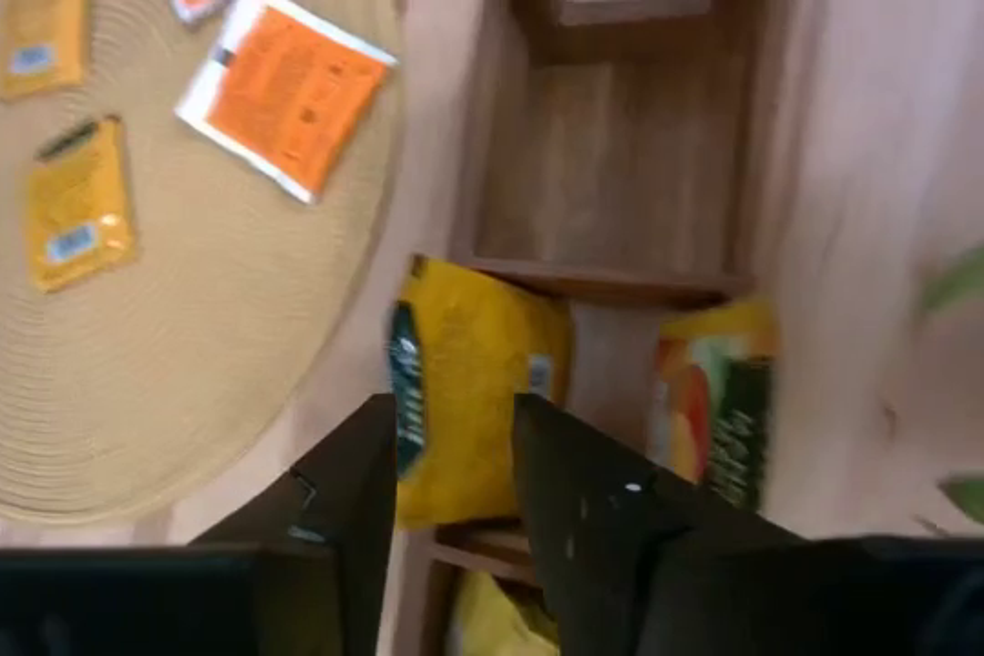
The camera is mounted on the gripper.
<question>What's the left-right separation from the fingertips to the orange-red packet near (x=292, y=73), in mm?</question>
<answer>That's 57 mm to the left.</answer>
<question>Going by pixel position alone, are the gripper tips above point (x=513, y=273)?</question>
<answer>No.</answer>
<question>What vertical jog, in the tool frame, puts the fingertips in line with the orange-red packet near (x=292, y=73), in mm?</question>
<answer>Move 67 mm up.</answer>
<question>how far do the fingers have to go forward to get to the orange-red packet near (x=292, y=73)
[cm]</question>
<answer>Roughly 16.1 cm.</answer>
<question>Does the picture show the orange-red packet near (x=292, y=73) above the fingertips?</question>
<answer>Yes.</answer>
